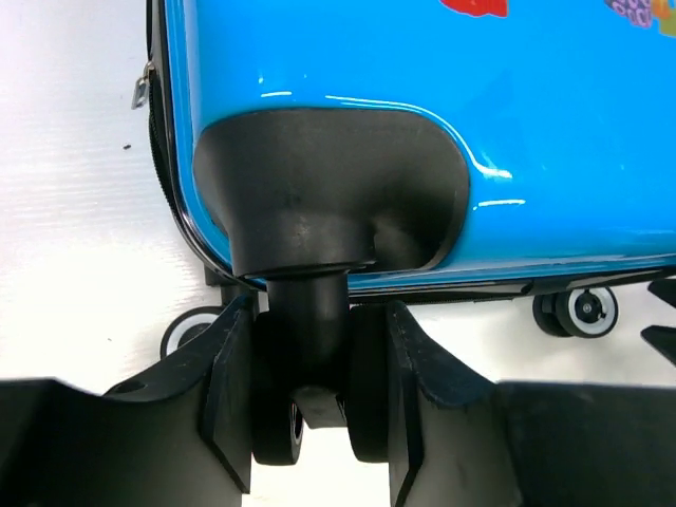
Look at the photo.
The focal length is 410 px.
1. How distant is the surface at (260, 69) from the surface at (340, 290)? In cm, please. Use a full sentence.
The Euclidean distance from the surface at (340, 290) to the surface at (260, 69) measures 5.4 cm.
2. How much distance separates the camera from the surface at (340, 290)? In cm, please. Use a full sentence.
The surface at (340, 290) sits 10.3 cm from the camera.
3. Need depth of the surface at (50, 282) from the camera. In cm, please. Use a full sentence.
As far as I can tell, the surface at (50, 282) is 26.9 cm from the camera.
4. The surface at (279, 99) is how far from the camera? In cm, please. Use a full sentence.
The z-distance from the camera to the surface at (279, 99) is 8.9 cm.
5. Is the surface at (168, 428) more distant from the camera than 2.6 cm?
Yes.
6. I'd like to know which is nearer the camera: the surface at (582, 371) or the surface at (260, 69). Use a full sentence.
Between the surface at (260, 69) and the surface at (582, 371), the nearer to the camera turns out to be the surface at (260, 69).
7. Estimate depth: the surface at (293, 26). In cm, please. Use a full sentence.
The camera's distance to the surface at (293, 26) comes out to 8.8 cm.
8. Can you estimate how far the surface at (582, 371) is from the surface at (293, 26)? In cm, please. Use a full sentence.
The Euclidean distance from the surface at (293, 26) to the surface at (582, 371) measures 44.5 cm.
